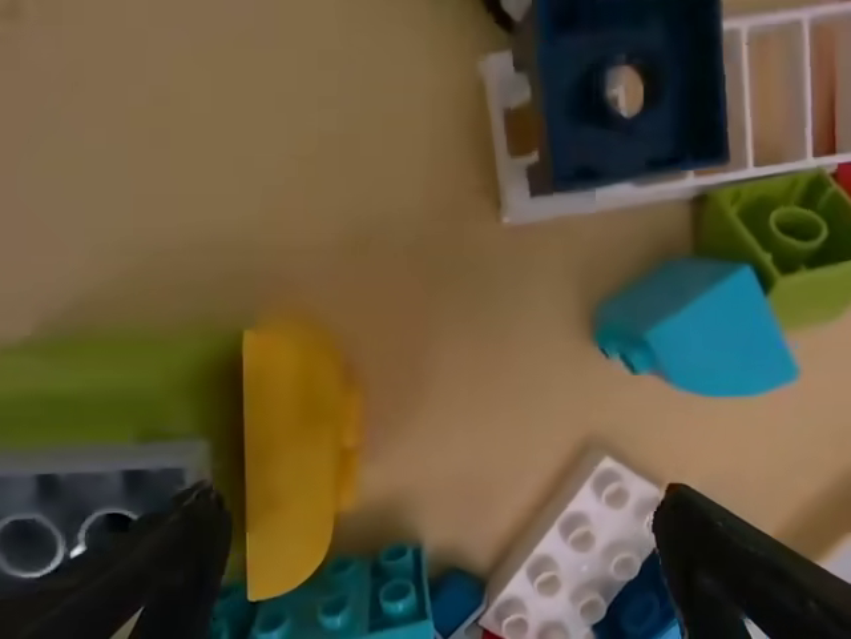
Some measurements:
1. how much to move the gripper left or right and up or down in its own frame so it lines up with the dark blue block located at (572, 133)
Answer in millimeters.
It's 24 millimeters to the right and 62 millimeters up.
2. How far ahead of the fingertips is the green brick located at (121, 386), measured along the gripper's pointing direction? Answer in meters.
Looks like 0.031 meters.
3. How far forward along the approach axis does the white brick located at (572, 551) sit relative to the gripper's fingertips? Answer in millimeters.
36 millimeters in the pointing direction.
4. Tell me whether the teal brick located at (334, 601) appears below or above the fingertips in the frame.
The teal brick located at (334, 601) appears below the fingertips in the frame.
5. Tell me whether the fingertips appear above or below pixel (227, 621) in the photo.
The fingertips appear above pixel (227, 621) in the photo.
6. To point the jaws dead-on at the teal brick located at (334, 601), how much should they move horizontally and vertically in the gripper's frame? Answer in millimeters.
In the gripper's frame, pointing the fingers straight at the teal brick located at (334, 601) calls for a shift of 27 millimeters to the left and 51 millimeters down.
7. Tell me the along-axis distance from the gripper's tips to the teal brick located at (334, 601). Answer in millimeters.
19 millimeters more.
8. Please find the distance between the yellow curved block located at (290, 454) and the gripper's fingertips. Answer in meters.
Looks like 0.041 meters.
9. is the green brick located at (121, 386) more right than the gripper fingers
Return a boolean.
false
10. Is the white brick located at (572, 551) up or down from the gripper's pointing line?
In the tool frame, pointing straight at the white brick located at (572, 551) requires the gripper to move down.
